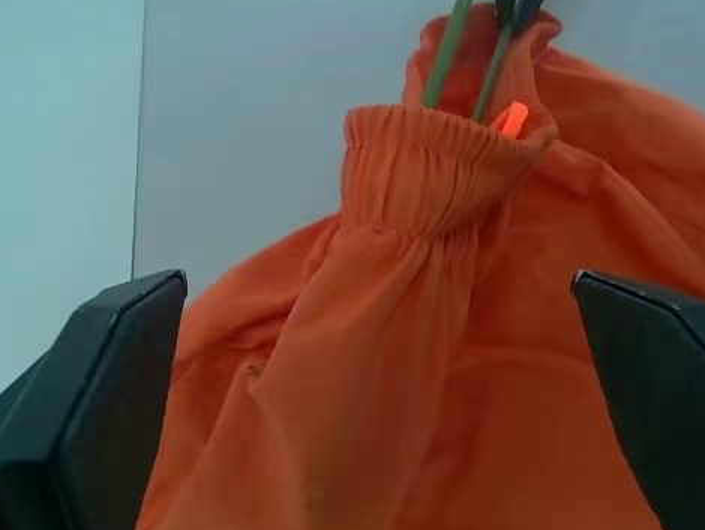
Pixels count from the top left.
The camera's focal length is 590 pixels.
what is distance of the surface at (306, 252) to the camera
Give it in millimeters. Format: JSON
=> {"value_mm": 244}
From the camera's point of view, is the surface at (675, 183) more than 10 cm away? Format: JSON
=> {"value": true}
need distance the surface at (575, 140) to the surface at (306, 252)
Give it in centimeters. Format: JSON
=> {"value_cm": 13.8}
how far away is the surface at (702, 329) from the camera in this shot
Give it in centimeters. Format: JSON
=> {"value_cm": 7.7}
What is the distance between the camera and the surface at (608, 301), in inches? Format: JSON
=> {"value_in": 3.8}
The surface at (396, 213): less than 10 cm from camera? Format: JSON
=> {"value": false}
